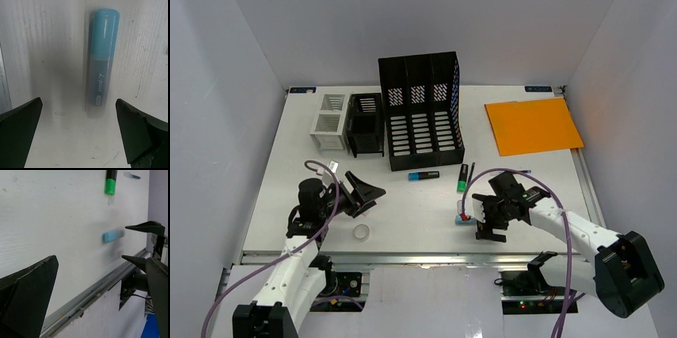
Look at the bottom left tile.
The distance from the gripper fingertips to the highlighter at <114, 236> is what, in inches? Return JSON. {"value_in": 11.6}
